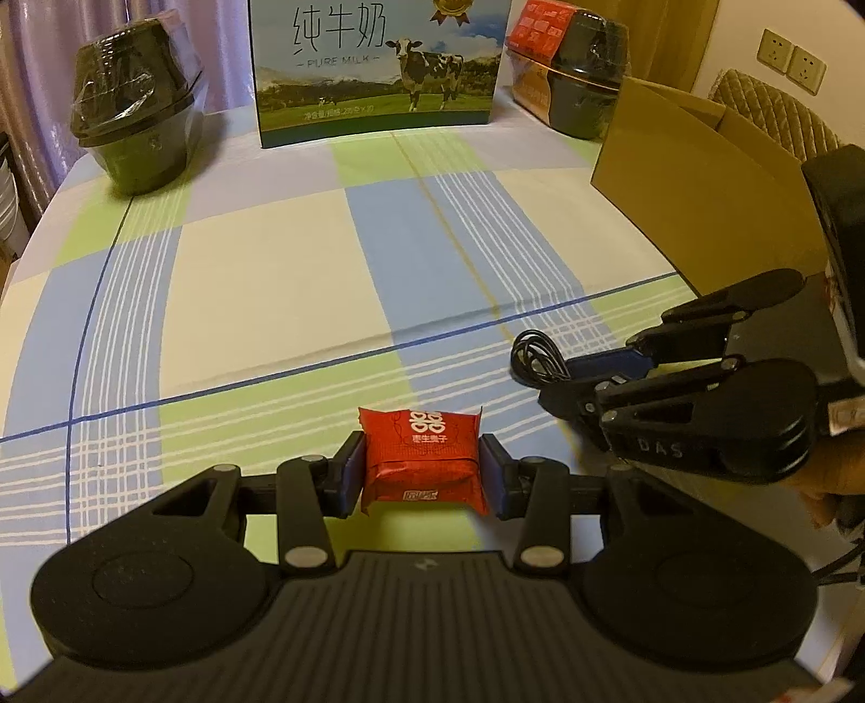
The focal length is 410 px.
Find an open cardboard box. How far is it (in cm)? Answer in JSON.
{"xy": [697, 173], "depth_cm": 25.4}
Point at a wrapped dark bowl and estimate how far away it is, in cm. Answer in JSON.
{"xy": [135, 103], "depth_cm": 23.2}
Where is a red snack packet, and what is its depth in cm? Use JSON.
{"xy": [420, 460], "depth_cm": 14.0}
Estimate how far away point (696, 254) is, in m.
0.286
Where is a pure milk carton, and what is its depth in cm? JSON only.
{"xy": [379, 71], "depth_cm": 35.0}
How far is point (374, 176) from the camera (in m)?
0.349
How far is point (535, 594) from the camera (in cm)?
5.2
